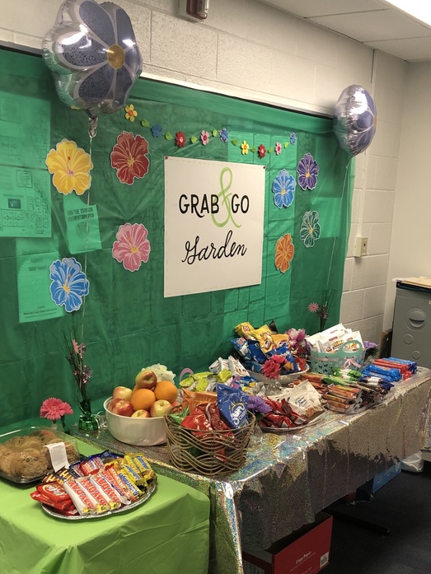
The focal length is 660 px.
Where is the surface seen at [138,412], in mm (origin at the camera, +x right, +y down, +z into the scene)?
(-256, 419, 2165)

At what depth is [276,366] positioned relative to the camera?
273 cm

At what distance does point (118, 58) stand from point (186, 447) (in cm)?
118

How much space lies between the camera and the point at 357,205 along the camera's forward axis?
386 centimetres

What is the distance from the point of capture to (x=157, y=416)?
7.05 feet

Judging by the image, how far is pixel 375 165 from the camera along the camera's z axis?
3.99m

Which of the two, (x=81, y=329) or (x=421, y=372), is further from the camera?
(x=421, y=372)

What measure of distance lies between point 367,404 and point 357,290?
147 centimetres

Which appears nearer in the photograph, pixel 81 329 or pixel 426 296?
pixel 81 329

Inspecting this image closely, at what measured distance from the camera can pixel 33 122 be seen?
82.4 inches

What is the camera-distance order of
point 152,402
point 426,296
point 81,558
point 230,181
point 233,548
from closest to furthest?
point 81,558
point 233,548
point 152,402
point 230,181
point 426,296

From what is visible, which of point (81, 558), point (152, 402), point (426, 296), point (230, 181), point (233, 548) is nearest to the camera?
point (81, 558)

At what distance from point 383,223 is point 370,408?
1.88 meters

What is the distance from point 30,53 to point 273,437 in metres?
1.46

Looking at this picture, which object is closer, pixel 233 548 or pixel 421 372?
pixel 233 548

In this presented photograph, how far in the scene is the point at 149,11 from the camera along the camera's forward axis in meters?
2.44

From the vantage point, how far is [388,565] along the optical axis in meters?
2.78

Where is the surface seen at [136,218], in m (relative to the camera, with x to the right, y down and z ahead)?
(-0.30, -0.25, 2.47)

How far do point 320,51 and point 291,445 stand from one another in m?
2.09

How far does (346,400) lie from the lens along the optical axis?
2535 mm

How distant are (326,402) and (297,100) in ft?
4.96

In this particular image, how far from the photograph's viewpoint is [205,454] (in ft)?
6.24

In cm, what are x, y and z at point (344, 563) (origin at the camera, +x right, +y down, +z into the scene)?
(56, 120, 277)
